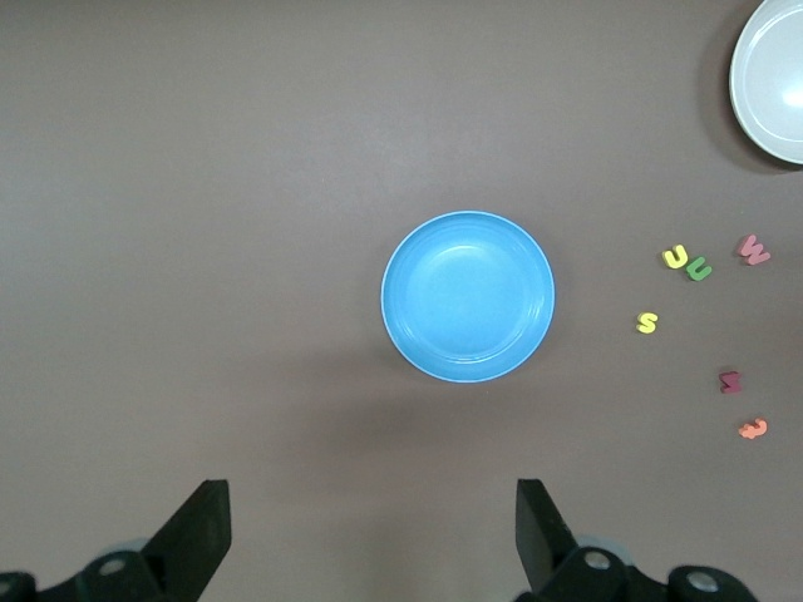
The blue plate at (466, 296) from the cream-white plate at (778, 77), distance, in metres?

0.414 m

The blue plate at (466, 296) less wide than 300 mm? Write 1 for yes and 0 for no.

1

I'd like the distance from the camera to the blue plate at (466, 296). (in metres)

0.572 m

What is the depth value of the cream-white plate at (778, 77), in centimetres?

52.7 cm

